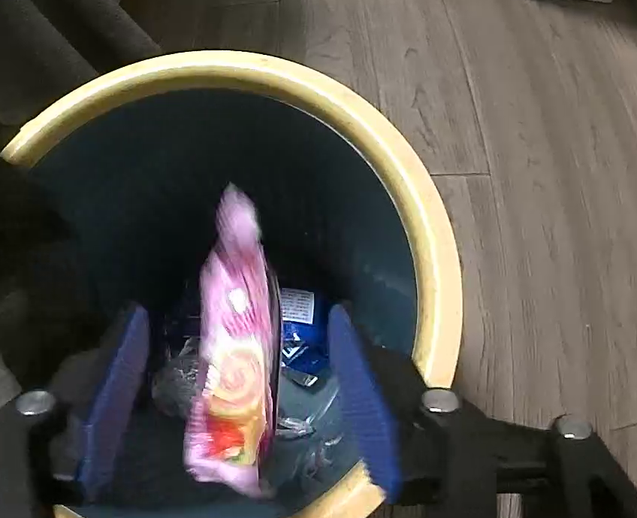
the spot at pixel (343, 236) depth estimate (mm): 310
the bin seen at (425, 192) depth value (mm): 194
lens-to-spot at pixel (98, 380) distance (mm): 81
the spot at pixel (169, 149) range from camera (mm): 268
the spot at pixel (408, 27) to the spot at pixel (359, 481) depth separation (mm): 399
